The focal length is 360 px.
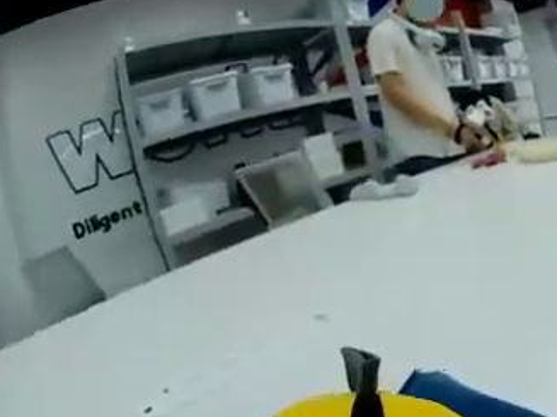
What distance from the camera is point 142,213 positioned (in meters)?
2.384

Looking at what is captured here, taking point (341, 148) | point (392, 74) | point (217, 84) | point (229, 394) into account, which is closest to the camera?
point (229, 394)

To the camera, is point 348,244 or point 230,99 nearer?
point 348,244

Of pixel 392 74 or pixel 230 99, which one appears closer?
pixel 392 74

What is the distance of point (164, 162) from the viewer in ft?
8.034

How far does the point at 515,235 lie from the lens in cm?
43.5

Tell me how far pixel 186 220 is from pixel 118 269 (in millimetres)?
768

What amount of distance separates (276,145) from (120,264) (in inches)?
57.71

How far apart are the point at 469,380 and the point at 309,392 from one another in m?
0.132

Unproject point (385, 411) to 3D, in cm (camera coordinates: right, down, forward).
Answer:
(2.6, 5.3, 8.1)

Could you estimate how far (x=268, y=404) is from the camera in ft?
0.913

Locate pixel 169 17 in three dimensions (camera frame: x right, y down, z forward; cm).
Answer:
(-91.6, -143.9, 242.6)

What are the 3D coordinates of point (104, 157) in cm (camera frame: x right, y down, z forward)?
(-121.3, -35.7, 227.3)

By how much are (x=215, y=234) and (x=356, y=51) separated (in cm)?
185.5

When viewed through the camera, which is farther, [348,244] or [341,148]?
[341,148]

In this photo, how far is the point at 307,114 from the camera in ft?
9.523

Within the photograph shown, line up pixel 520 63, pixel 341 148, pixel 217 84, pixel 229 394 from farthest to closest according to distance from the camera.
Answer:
1. pixel 520 63
2. pixel 341 148
3. pixel 217 84
4. pixel 229 394

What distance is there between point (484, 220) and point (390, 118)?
968mm

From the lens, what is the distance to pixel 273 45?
250.9 centimetres

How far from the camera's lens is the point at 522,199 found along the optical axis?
583 mm

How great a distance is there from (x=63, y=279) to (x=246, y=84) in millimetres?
1517

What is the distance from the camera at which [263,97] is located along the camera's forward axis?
6.925 feet

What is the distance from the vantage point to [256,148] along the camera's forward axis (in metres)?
2.743
